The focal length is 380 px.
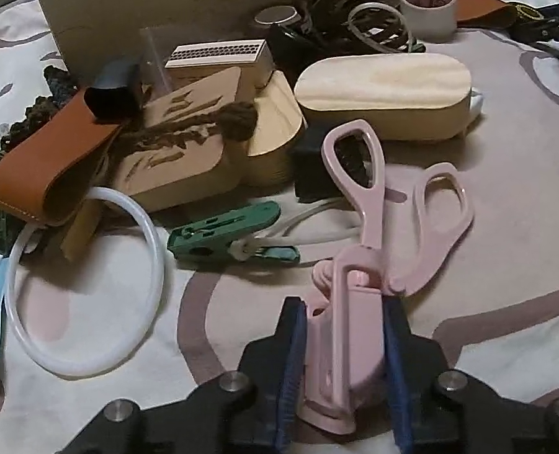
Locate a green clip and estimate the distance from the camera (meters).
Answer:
(225, 232), 0.137 meters

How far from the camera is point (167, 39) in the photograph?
0.200m

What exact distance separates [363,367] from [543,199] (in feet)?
0.400

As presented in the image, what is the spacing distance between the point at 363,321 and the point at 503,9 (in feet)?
0.957

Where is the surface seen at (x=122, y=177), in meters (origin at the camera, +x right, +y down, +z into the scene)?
(-0.075, -0.022, 0.169)

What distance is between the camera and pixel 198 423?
0.068 m

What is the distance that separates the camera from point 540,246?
13.3 centimetres

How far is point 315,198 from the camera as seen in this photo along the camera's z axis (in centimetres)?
16.5

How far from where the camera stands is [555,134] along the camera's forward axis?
0.171m

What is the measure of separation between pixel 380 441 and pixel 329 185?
0.339ft

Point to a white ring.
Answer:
[89, 278]

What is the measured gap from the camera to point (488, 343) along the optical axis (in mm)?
116

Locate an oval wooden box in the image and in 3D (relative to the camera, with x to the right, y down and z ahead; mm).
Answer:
(383, 95), at (45, -59, 158)

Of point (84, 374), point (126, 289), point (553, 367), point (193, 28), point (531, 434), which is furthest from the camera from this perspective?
point (193, 28)

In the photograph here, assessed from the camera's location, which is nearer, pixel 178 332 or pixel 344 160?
pixel 178 332

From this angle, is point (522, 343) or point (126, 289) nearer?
point (522, 343)

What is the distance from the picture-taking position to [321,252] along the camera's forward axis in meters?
0.150

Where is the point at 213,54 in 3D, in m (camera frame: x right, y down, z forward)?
(-0.037, -0.088, 0.181)

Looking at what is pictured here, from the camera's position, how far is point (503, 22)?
24.4 cm
